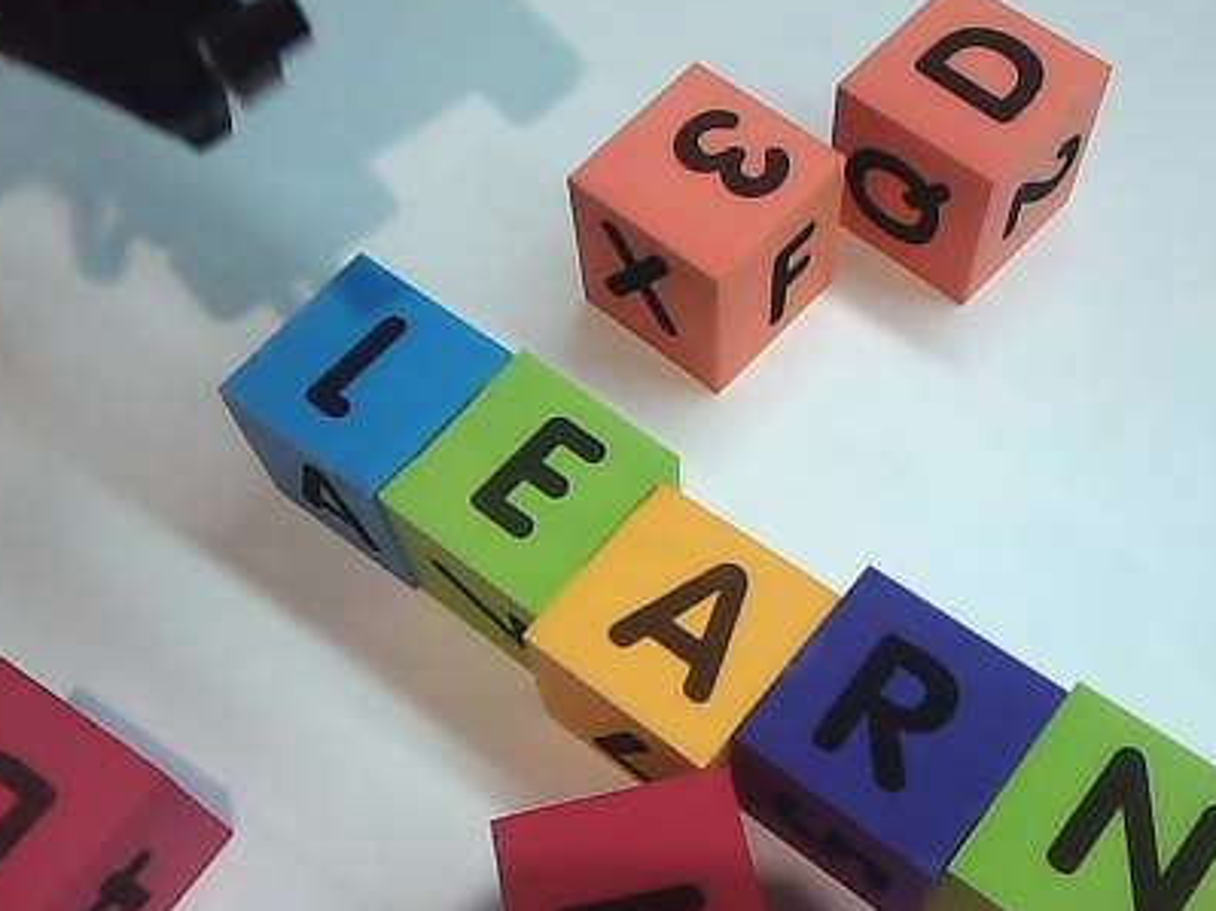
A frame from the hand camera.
In a swap of the red block @ [16, 827] and the blue block @ [370, 370], is the red block @ [16, 827]'s trip across the image toward the left or right?
a) left b) right
b)
Counting items across the picture from one side, which side, right or left, should you count from for the red block @ [16, 827] to be counted before the blue block @ [370, 370]?
a) left b) right
a)
If you cropped rows off the top of the photo one at a time, which of the purple block @ [885, 741] or the blue block @ [370, 370] would disappear first?
a) the blue block b) the purple block
a)
